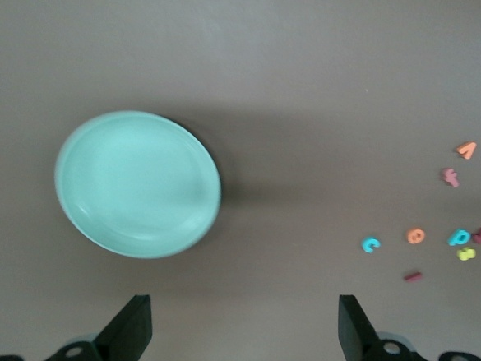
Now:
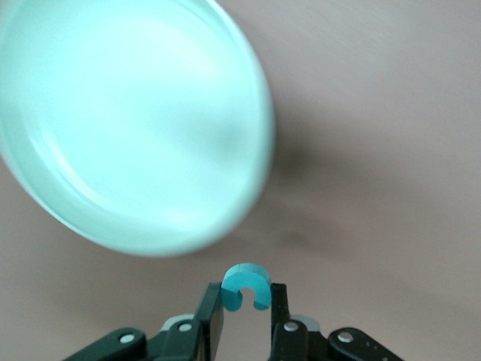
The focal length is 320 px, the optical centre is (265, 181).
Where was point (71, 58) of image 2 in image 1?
[95, 167]
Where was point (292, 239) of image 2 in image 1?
[244, 216]
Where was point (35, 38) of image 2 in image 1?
[75, 165]
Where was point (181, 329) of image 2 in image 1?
on the gripper
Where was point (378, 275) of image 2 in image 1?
[294, 216]
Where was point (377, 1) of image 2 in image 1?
[239, 92]
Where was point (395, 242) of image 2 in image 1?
[294, 197]
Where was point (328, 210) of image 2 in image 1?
[256, 194]
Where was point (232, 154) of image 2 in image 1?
[197, 185]
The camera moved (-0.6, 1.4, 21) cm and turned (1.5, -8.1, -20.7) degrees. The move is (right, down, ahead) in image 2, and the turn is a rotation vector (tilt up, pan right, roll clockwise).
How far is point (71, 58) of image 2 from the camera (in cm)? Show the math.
In image 1: (95, 167)
Lens distortion: small
With the camera's turn undone = (95, 167) rotated by (-1.5, 8.1, 20.7) degrees = (162, 128)
Disparity in x = 162 − 71 = 91 px
Pixels from centre = 162 − 265 = -103 px
Depth = (focal length × move right − pixels from centre × move ahead) ÷ disparity = (320 × (-0.6) − (-103) × 21) ÷ 91 = (-192 − (-2163)) ÷ 91 = 1971 ÷ 91 = 21.7 cm
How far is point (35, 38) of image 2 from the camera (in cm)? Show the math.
In image 1: (75, 165)
Lens distortion: small
With the camera's turn undone = (75, 165) rotated by (-1.5, 8.1, 20.7) degrees = (146, 120)
Disparity in x = 146 − 35 = 111 px
Pixels from centre = 146 − 265 = -119 px
Depth = (focal length × move right − pixels from centre × move ahead) ÷ disparity = (320 × (-0.6) − (-119) × 21) ÷ 111 = (-192 − (-2499)) ÷ 111 = 2307 ÷ 111 = 20.8 cm
